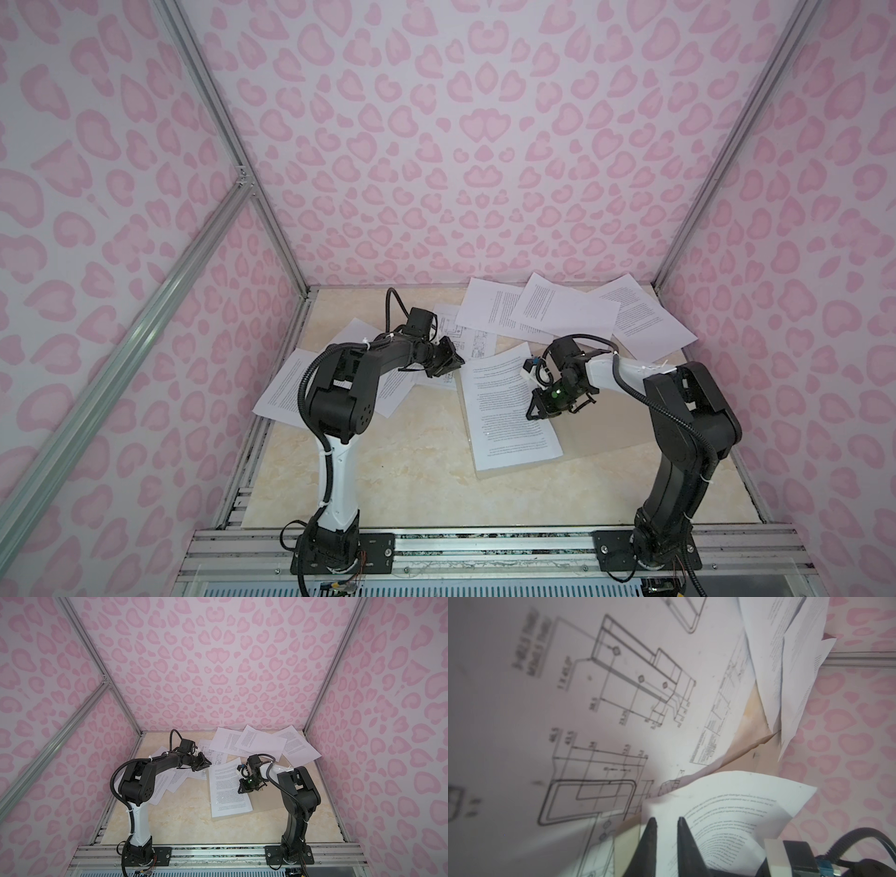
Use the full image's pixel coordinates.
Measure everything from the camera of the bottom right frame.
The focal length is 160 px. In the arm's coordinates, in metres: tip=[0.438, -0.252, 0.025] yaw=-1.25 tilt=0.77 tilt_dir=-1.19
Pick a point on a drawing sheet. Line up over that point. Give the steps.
Drawing sheet: pixel (593, 706)
Spot straight below the gripper: (652, 813)
Gap right in the picture ≈ -0.024 m
Gap up in the picture ≈ 0.070 m
Picture right, in the arm's axes = (cos(yaw), sin(yaw)) = (cos(-1.25), sin(-1.25)) = (0.315, -0.949)
Picture up, in the arm's axes = (-sin(yaw), cos(yaw)) = (0.949, 0.315)
Move = gap right × picture right + gap up × picture up = -0.024 × (0.315, -0.949) + 0.070 × (0.949, 0.315) = (0.059, 0.045) m
Goal = tip + move = (0.438, -0.252) + (0.059, 0.045) = (0.497, -0.207) m
Length of the move = √(0.059² + 0.045²) = 0.074 m
Lined up before moving (within 0.02 m)? 0.074 ≥ 0.02, so no
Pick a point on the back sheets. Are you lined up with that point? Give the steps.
Back sheets: pixel (787, 658)
Spot straight below the gripper: (652, 813)
Gap right in the picture ≈ 0.236 m
Gap up in the picture ≈ 0.090 m
Picture right, in the arm's axes = (cos(yaw), sin(yaw)) = (cos(-1.25), sin(-1.25)) = (0.315, -0.949)
Picture up, in the arm's axes = (-sin(yaw), cos(yaw)) = (0.949, 0.315)
Move = gap right × picture right + gap up × picture up = 0.236 × (0.315, -0.949) + 0.090 × (0.949, 0.315) = (0.160, -0.196) m
Goal = tip + move = (0.438, -0.252) + (0.160, -0.196) = (0.598, -0.448) m
Length of the move = √(0.160² + (-0.196)²) = 0.253 m
Lined up (within 0.02 m)? 0.253 ≥ 0.02, so no
